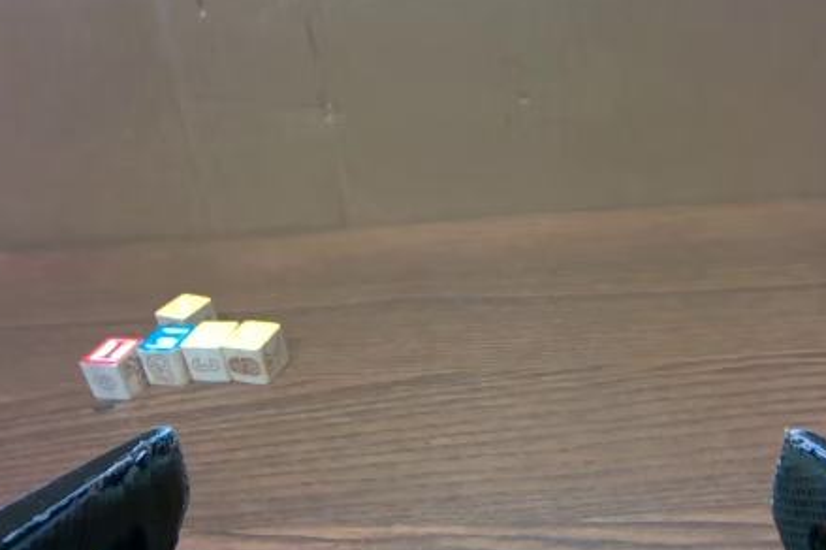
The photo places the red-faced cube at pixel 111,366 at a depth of 0.405 m.
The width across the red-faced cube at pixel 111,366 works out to 0.039 m.
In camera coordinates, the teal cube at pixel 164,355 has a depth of 0.413 m.
